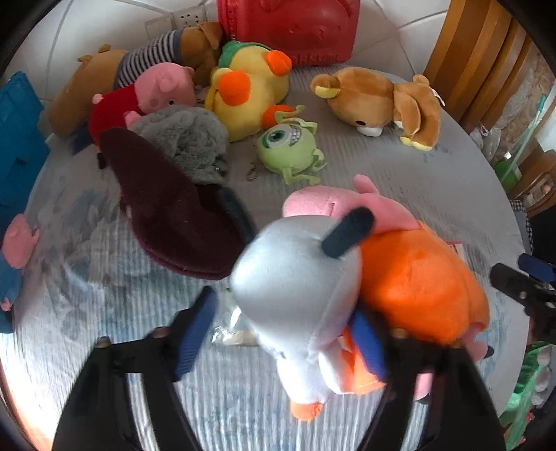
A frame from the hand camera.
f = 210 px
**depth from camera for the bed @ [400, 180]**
10.1in.

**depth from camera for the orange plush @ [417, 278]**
3.3in.

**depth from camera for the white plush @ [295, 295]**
3.2in.

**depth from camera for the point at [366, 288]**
3.9in.

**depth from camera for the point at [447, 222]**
9.2in.

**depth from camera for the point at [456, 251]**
6.5in.

